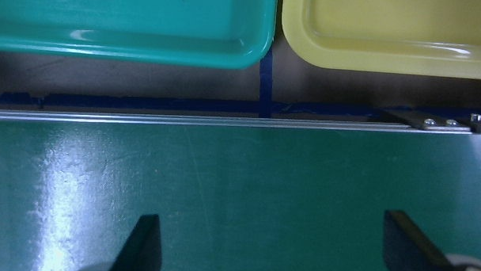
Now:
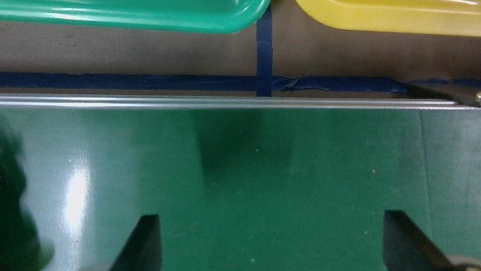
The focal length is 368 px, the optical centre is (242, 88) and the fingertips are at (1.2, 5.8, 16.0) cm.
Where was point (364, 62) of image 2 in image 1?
[344, 92]
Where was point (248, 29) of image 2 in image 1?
[253, 65]
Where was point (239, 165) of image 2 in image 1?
[241, 172]
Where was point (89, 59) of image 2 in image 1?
[127, 86]
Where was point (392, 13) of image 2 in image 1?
[365, 56]
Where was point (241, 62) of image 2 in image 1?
[247, 90]
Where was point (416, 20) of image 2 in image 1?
[384, 62]
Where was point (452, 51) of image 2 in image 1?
[415, 83]
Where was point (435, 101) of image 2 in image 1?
[395, 124]
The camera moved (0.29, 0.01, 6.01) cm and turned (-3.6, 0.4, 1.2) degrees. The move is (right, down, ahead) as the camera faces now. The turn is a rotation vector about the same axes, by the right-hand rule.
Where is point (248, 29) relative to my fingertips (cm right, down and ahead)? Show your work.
Same point in image 1: (253, 65)
Lens distortion: small
Without the rotation = (253, 65) rotated by (3.6, -0.4, -1.2) degrees = (250, 41)
Parallax in y = 41 - 29 = 12 px
Pixels from centre = 41 - 88 = -47 px
Depth = (focal length * move down - pixels from centre * move ahead) / parallax = (368 * 0.01 - (-47) * 6.01) / 12 = (3.68 - (-282.47)) / 12 = 286.15 / 12 = 23.8 cm
Right of the camera = (x - centre x) * depth / focal length = (248 - 242) * 23.8 / 368 = 0.4 cm
Down from the camera = (y - centre y) * depth / focal length = (29 - 88) * 23.8 / 368 = -3.8 cm
Offset = (right, down, depth) - fingertips = (0.4, -3.8, 23.8) - (1.2, 5.8, 16.0) = (-0.8, -9.6, 7.8) cm
Between the fingers? no
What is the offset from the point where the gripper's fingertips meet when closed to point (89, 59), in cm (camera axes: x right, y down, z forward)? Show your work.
Same point in image 1: (127, 86)
Lens distortion: small
Without the rotation = (127, 86) rotated by (3.6, -0.4, -1.2) degrees = (124, 65)
Parallax in x = 124 - 89 = 35 px
Pixels from centre = 124 - 242 = -118 px
Depth = (focal length * move right - pixels from centre * move ahead) / parallax = (368 * 0.29 - (-118) * 6.01) / 35 = (106.72 - (-709.18)) / 35 = 815.9 / 35 = 23.3 cm
Right of the camera = (x - centre x) * depth / focal length = (89 - 242) * 23.3 / 368 = -9.7 cm
Down from the camera = (y - centre y) * depth / focal length = (59 - 88) * 23.3 / 368 = -1.8 cm
Offset = (right, down, depth) - fingertips = (-9.7, -1.8, 23.3) - (1.2, 5.8, 16.0) = (-10.9, -7.6, 7.3) cm
Between the fingers? no
